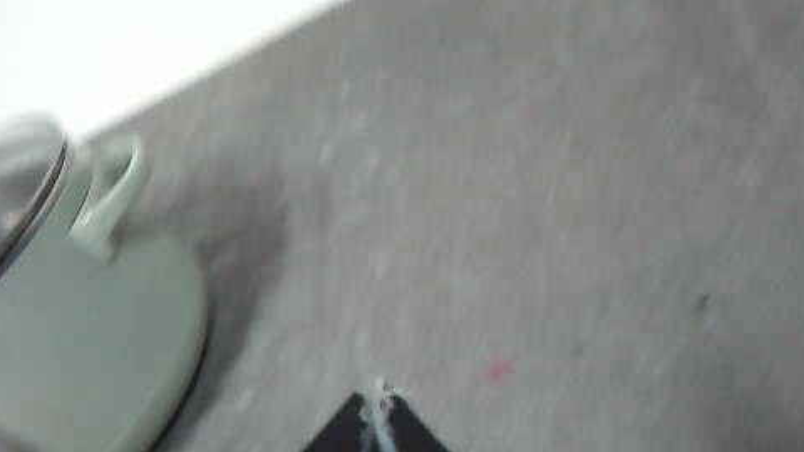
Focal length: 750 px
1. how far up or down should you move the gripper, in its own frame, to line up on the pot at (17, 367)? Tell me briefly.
Shift 9.6 cm down.
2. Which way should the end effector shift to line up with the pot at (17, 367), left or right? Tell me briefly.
Left, that's it.
